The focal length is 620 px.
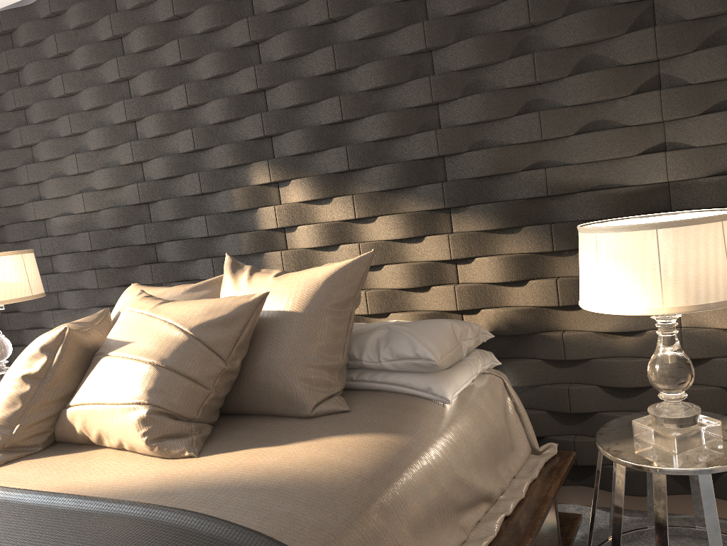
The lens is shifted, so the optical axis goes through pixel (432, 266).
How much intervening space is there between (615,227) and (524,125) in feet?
2.55

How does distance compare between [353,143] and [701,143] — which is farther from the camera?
[353,143]

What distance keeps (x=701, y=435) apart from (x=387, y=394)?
0.94m

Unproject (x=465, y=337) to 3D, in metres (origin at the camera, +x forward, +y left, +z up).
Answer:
(2.25, -0.12, -0.25)

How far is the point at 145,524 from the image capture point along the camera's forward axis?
1272 millimetres

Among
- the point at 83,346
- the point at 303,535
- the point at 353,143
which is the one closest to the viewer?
the point at 303,535

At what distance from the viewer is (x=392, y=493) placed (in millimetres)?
1494

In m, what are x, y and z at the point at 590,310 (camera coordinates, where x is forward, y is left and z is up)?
(1.68, -0.43, -0.12)

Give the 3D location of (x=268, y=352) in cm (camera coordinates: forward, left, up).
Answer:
(193, 51, -27)

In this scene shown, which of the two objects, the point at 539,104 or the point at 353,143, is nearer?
the point at 539,104

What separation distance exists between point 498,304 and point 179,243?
5.21ft

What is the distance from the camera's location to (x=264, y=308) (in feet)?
6.54

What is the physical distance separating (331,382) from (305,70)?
1.36m

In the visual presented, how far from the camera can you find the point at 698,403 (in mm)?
2105

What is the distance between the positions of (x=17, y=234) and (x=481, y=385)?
2845 mm

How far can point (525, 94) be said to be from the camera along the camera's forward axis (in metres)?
2.24

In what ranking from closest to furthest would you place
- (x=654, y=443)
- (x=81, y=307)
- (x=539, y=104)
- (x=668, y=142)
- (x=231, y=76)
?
1. (x=654, y=443)
2. (x=668, y=142)
3. (x=539, y=104)
4. (x=231, y=76)
5. (x=81, y=307)

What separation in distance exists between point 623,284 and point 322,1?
66.6 inches

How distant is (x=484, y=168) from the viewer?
7.54 ft

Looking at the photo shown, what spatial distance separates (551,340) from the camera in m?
2.29

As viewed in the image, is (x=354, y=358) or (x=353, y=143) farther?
(x=353, y=143)

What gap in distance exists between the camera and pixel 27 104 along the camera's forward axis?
3299mm

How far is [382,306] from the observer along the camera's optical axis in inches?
101
